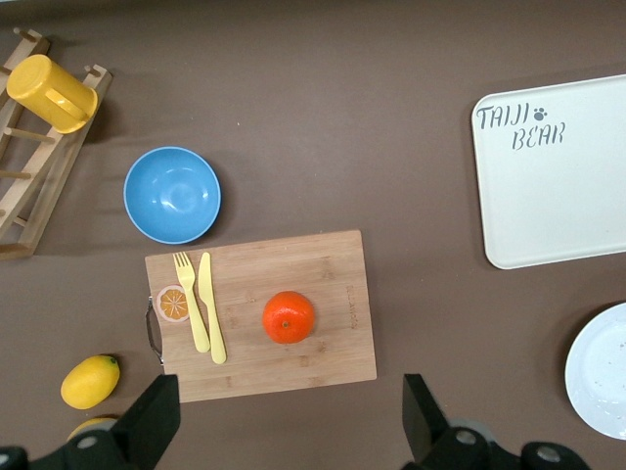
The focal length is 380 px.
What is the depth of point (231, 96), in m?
0.563
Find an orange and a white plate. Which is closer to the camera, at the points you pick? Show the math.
Orange: pixel (288, 312), depth: about 52.4 cm
White plate: pixel (597, 359), depth: about 59.7 cm
Comparison: 52.4 < 59.7
Closer to the camera: orange
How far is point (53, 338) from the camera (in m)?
0.594
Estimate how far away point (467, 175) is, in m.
0.576
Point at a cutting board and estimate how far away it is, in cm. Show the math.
Position in the image: (320, 266)
Edges: (161, 329), (368, 304)
Size in the image = sqrt((368 - 161)^2 + (329 - 304)^2) = 209 px
Actual size: about 32.1 cm
Depth = focal length * actual size / size in the image = 380 * 32.1 / 209 = 58.4 cm
